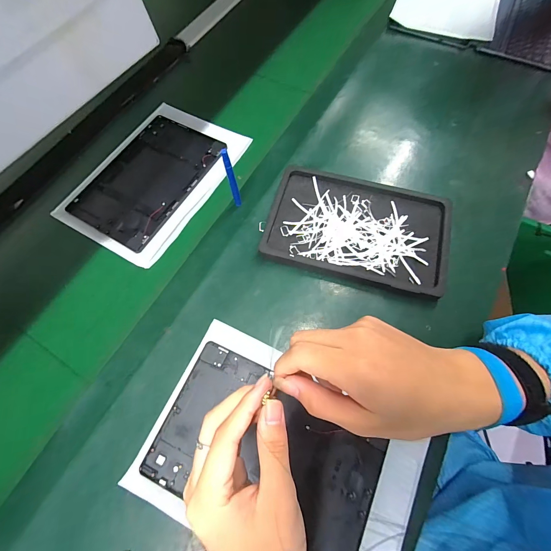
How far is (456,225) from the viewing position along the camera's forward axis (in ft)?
1.335

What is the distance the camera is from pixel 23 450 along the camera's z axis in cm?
32.6

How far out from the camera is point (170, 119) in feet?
1.712

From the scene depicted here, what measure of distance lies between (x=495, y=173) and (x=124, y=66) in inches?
23.02

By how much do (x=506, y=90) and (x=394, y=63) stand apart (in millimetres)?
204

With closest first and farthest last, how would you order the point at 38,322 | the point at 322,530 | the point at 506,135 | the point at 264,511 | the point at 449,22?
the point at 264,511 → the point at 322,530 → the point at 38,322 → the point at 506,135 → the point at 449,22

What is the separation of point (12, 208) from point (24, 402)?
0.308 meters

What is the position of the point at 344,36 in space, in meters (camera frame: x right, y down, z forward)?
(0.133, -0.463, 0.558)

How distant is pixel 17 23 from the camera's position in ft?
1.031

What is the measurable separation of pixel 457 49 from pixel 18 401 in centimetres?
91.1

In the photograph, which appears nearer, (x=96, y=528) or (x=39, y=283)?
(x=96, y=528)

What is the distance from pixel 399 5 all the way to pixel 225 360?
76.2 centimetres

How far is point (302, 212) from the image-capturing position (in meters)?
0.415

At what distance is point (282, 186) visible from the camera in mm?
432

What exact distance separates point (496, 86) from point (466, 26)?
6.40 inches

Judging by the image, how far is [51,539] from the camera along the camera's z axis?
29.4 centimetres

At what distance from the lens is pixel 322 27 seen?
0.572 meters

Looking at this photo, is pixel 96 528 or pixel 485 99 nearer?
pixel 96 528

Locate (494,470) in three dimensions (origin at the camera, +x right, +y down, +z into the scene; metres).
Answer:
(0.270, 0.240, 0.356)

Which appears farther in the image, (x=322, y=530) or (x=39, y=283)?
(x=39, y=283)

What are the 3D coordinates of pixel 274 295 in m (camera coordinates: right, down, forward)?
(-0.001, 0.026, 0.384)

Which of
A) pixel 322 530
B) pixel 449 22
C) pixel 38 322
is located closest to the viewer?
pixel 322 530

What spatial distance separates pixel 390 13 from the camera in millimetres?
576
